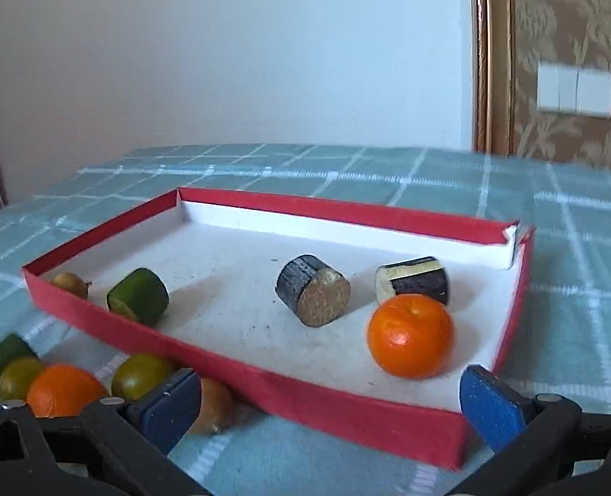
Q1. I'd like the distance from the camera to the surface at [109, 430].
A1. 7.6 cm from the camera.

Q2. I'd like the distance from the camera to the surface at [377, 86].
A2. 88.5 cm from the camera.

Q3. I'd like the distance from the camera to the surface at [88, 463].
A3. 7.9 cm from the camera.

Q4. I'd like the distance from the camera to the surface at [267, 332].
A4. 26.3 cm from the camera.

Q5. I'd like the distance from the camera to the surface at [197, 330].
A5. 26.8 cm from the camera.

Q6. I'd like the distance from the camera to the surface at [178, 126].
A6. 98.1 cm from the camera.

